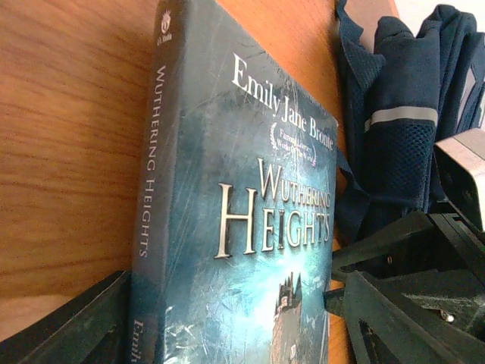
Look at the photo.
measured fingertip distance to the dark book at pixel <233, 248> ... 0.014 m.
